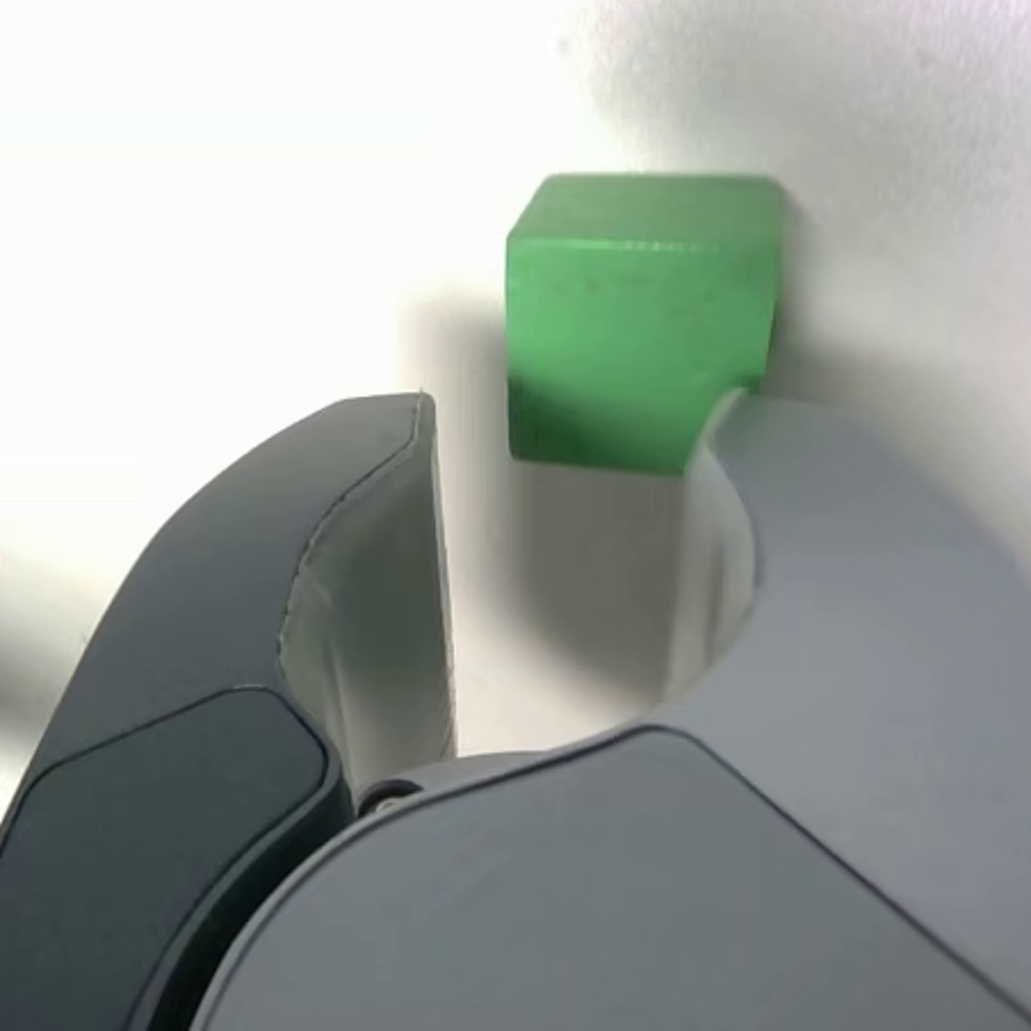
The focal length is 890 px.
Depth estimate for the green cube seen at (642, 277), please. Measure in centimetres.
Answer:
I'd estimate 13.2 cm.
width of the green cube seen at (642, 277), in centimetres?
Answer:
My estimate is 3.9 cm.
